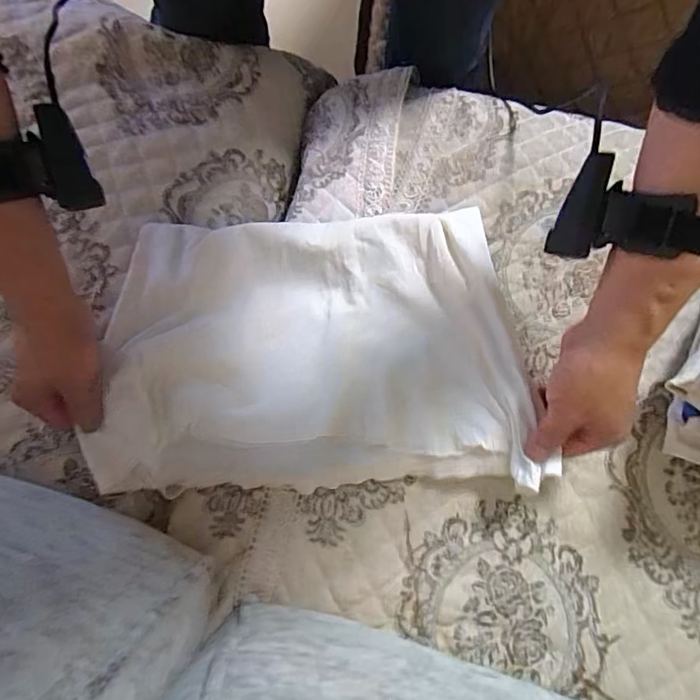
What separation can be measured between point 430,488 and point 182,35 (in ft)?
1.851

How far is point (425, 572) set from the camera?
0.399 m

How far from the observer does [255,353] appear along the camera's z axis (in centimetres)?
43.9

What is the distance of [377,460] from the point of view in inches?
15.83

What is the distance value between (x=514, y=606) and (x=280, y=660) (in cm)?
20.9

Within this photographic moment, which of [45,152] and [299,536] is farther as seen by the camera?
[299,536]

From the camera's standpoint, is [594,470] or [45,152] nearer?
[45,152]

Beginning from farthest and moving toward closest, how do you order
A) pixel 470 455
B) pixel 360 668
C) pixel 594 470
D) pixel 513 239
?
pixel 513 239, pixel 594 470, pixel 470 455, pixel 360 668

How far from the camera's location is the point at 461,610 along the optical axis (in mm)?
394

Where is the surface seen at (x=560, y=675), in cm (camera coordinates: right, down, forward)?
(17.2, 26.8, 38.9)

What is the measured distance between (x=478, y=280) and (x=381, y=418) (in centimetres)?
14.9

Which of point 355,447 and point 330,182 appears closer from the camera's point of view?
point 355,447

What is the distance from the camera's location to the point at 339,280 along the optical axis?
0.456 m

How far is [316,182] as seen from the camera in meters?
0.532

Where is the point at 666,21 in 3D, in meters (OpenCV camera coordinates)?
(0.421, -0.438, 0.675)

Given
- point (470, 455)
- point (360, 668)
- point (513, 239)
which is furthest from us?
point (513, 239)

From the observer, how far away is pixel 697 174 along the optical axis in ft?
0.934

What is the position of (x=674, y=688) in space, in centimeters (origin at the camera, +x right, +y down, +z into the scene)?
(26.8, 28.2, 39.8)

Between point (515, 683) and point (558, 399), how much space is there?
0.225 metres

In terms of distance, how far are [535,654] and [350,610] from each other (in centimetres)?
15.6

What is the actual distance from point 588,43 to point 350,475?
29.46 inches

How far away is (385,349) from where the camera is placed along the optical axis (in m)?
0.434

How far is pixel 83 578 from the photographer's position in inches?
11.32
